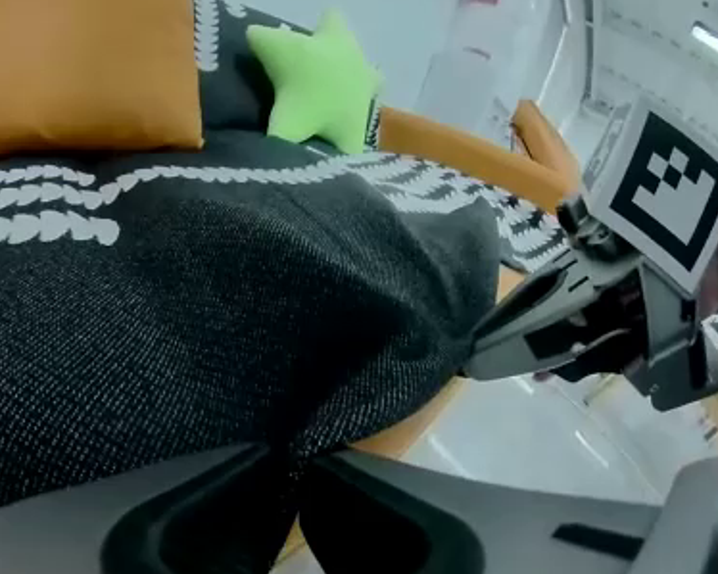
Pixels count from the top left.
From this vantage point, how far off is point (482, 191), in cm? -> 65.4 centimeters
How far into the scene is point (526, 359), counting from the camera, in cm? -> 17.4 centimeters
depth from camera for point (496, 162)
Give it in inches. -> 27.6 inches
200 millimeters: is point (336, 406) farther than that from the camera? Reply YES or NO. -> NO
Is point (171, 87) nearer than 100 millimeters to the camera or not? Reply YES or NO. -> NO
